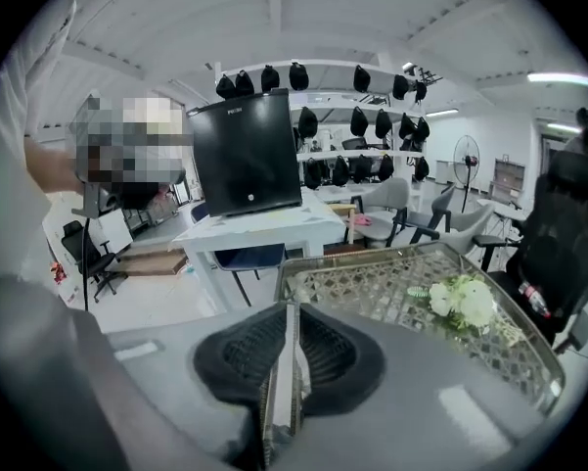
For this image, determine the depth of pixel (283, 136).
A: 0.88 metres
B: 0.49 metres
B
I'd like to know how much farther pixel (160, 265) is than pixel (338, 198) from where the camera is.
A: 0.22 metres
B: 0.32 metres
A
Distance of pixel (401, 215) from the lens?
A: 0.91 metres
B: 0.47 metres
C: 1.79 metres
A
